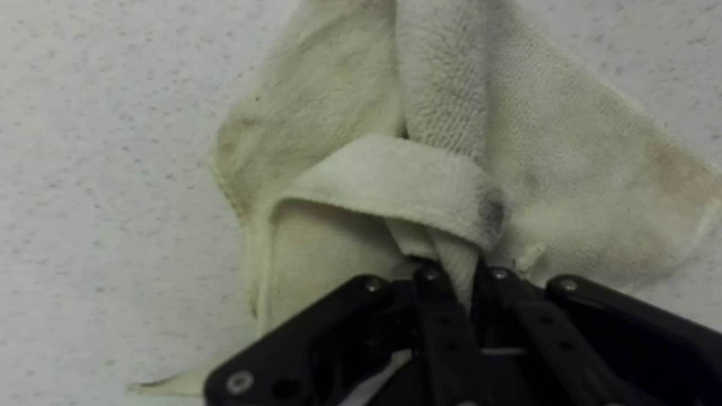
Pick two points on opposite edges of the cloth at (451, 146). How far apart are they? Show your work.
Real size: about 17.7 cm
Edges: (216, 175), (656, 122)
Apparent size = sqrt((656 - 216)^2 + (175 - 122)^2) = 443 px
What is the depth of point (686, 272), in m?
0.18
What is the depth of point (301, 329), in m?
0.10
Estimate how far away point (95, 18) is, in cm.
16.3
